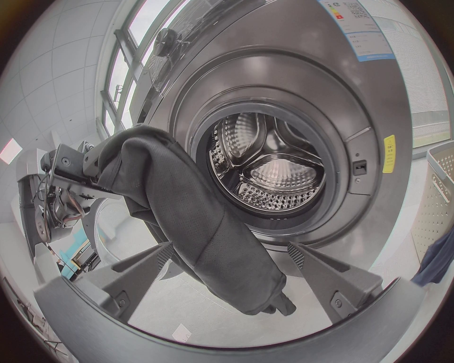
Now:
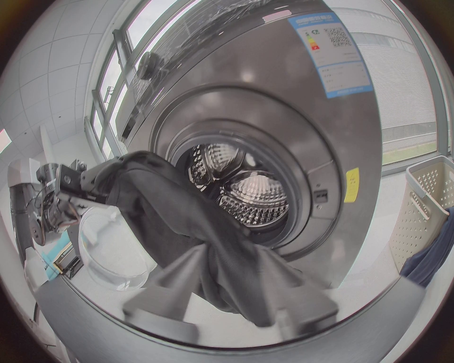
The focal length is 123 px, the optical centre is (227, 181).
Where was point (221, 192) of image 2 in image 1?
[241, 179]
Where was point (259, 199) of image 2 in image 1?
[280, 185]
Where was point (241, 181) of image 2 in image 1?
[261, 166]
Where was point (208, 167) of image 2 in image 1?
[226, 154]
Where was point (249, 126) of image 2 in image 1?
[282, 91]
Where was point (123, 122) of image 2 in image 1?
[137, 109]
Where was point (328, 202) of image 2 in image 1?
[367, 174]
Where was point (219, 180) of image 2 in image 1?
[238, 167]
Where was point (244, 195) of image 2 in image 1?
[265, 182]
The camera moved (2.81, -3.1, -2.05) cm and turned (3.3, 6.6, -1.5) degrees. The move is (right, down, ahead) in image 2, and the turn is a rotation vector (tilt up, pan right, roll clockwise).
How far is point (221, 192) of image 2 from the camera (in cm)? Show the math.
In image 1: (241, 179)
Lens distortion: small
Without the rotation = (241, 179) rotated by (-3.3, -6.6, 1.5) degrees = (227, 186)
Disparity in x = 227 - 221 = 6 px, too small to triangulate
Depth: about 64.2 cm
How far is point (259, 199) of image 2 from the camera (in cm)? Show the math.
In image 1: (280, 185)
Lens distortion: small
Without the rotation = (280, 185) rotated by (-3.3, -6.6, 1.5) degrees = (264, 193)
Disparity in y = 193 - 199 = -6 px, too small to triangulate
Depth: about 56.9 cm
